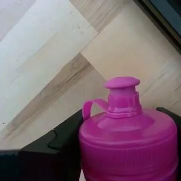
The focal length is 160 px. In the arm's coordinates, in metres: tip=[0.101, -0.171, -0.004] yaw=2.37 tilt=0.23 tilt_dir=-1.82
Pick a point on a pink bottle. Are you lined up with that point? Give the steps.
Pink bottle: at (127, 141)
Going straight down, the gripper lands at: (126, 118)
Gap right in the image ≈ 0.001 m
Gap up in the image ≈ 0.006 m, ignoring height (the point only appears below the landing spot because of the viewpoint)
Image right, in the arm's axes = (cos(yaw), sin(yaw)) = (cos(2.37), sin(2.37)) = (-0.717, 0.697)
Image up, in the arm's axes = (-sin(yaw), cos(yaw)) = (-0.697, -0.717)
Move = gap right * image right + gap up * image up = 0.001 * (-0.717, 0.697) + 0.006 * (-0.697, -0.717) = (-0.005, -0.004) m
Target = tip + move = (0.101, -0.171) + (-0.005, -0.004) = (0.096, -0.175) m
Distance to move = sqrt((-0.005)^2 + (-0.004)^2) = 0.006 m
Lined up (within 0.02 m)? 0.006 < 0.02, so yes
